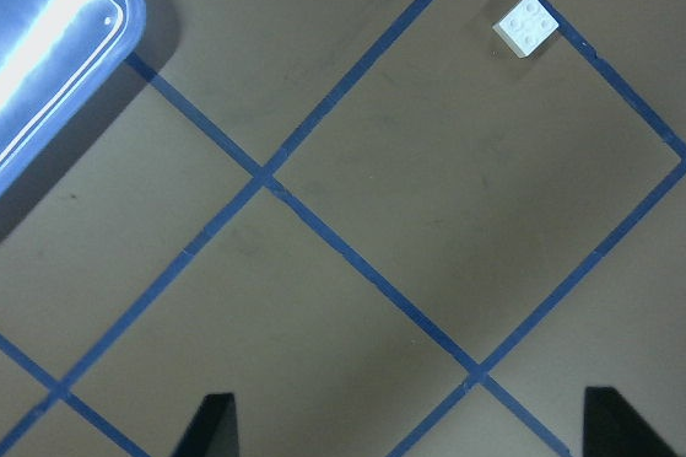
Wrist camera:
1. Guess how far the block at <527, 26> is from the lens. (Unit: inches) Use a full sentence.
In camera coordinates, the block at <527, 26> has a depth of 16.1 in.
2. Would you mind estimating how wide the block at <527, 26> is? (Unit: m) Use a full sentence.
For the block at <527, 26>, the width is 0.035 m.
